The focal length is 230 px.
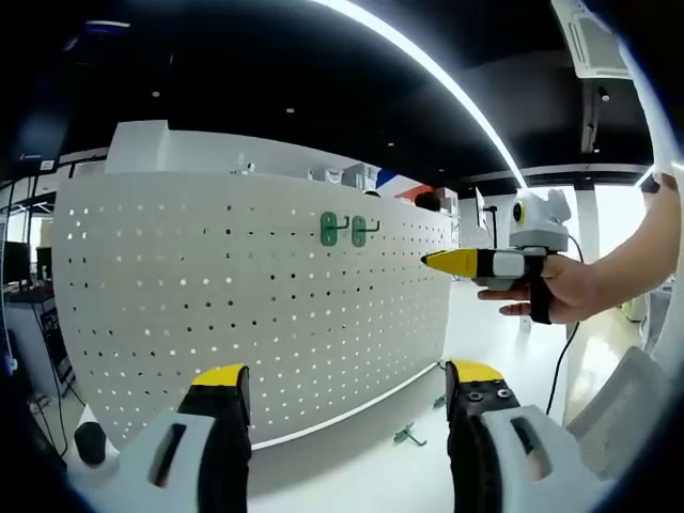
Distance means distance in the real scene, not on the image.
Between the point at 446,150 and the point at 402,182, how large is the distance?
1278mm

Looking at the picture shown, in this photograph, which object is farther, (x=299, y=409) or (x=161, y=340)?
(x=299, y=409)

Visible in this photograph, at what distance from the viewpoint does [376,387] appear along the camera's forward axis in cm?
37.1

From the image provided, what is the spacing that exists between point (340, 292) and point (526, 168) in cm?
534.9

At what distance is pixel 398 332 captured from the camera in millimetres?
394

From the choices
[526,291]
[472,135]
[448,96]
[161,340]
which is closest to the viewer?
[161,340]

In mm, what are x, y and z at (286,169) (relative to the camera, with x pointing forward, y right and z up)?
(2741, -771, 1209)

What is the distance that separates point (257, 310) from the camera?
24.1cm

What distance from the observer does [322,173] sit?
2734mm

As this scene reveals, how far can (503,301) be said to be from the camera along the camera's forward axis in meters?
1.050

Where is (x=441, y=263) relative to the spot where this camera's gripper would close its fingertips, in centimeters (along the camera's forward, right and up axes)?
(7.6, 9.4, 4.8)

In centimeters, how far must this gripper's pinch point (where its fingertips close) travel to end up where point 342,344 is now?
20.6

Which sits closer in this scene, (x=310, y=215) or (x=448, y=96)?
(x=310, y=215)

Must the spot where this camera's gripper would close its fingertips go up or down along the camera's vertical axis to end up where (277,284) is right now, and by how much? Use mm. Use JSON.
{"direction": "up", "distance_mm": 23}

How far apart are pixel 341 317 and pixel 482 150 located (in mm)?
4217

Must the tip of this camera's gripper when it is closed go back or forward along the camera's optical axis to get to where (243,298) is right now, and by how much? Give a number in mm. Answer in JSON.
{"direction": "forward", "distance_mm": 106}

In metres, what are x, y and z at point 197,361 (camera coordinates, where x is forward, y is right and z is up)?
(0.195, -0.166, -0.112)

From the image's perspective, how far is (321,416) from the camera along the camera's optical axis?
0.982 feet

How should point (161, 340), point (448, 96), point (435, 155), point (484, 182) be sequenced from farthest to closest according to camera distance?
point (484, 182), point (435, 155), point (448, 96), point (161, 340)

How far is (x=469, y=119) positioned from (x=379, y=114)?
1.307m

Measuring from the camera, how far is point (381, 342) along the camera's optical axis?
14.46 inches

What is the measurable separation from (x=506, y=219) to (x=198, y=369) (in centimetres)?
591.5

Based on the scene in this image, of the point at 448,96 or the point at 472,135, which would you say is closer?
the point at 448,96

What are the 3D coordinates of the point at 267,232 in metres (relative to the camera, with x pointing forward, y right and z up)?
(0.244, -0.088, 0.033)

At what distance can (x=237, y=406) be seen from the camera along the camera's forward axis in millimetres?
65

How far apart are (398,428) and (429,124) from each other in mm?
3346

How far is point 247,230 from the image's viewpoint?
230 mm
